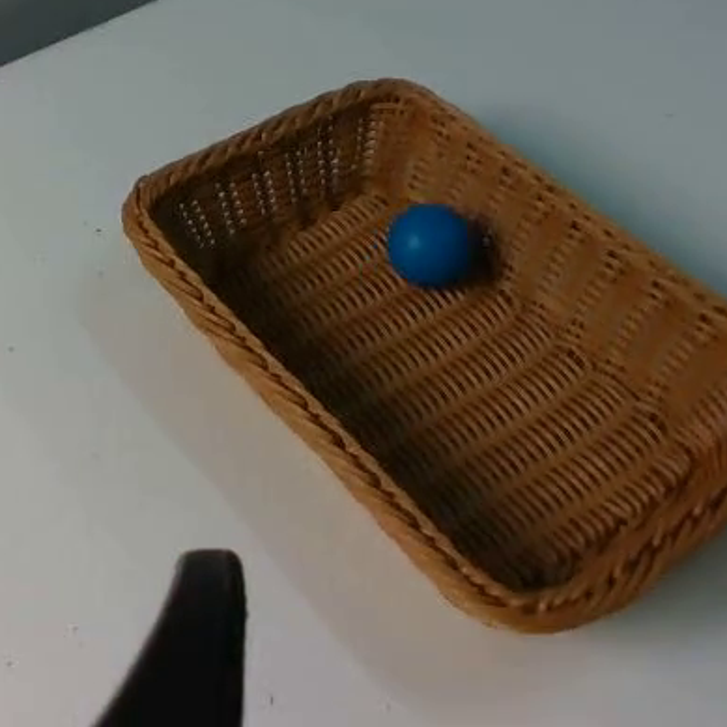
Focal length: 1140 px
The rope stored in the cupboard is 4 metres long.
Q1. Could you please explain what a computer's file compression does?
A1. It reduces the amount of storage space that files take up.

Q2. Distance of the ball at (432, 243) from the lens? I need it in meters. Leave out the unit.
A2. 0.595

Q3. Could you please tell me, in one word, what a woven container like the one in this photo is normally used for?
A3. Storage

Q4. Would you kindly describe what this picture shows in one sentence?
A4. A blue ball rests inside a brown rectangular woven basket on a white surface, with a dark object poking in at the lower left.

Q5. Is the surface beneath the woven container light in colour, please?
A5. Yes, it is light.

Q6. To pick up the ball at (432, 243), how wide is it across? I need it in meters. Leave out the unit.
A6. 0.045

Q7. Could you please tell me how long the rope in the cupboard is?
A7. 4 metres

